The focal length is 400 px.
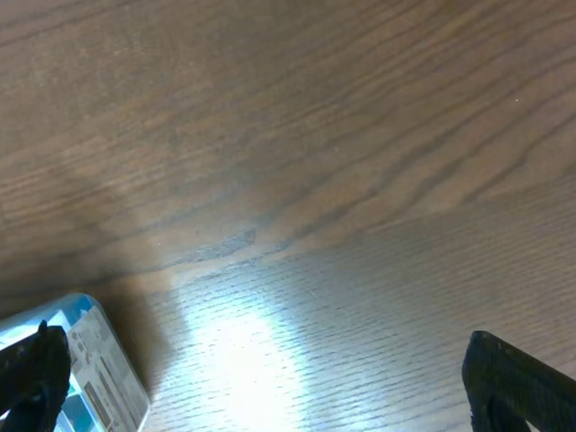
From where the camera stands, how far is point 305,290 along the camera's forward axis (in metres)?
0.28

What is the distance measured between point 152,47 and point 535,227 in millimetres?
279

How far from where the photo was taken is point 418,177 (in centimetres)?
26.8

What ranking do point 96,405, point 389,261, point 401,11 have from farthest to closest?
1. point 389,261
2. point 401,11
3. point 96,405

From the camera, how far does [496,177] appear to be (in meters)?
0.27

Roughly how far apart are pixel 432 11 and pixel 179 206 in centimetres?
20.3

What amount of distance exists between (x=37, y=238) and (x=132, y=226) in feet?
0.24

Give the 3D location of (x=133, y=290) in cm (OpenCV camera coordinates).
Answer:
(-11.3, 5.4, 28.6)

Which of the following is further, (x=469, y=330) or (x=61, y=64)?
(x=469, y=330)

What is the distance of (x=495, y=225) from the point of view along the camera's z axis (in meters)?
0.28

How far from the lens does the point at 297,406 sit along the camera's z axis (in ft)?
1.00

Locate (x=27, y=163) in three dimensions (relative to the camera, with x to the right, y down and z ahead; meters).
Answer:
(-0.182, -0.037, 0.267)

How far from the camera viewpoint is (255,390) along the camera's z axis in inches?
11.86

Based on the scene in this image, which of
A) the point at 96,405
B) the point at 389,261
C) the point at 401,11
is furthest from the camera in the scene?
the point at 389,261

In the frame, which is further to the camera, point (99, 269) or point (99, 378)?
point (99, 269)

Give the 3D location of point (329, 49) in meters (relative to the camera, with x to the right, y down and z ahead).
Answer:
(0.026, -0.104, 0.253)

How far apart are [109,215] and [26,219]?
6.2cm

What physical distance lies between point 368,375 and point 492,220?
0.461ft

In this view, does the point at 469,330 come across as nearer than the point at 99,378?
No

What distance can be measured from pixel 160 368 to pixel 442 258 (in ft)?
0.72

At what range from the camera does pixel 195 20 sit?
0.25 metres

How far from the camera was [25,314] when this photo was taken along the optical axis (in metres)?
0.27

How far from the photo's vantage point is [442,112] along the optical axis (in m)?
0.26
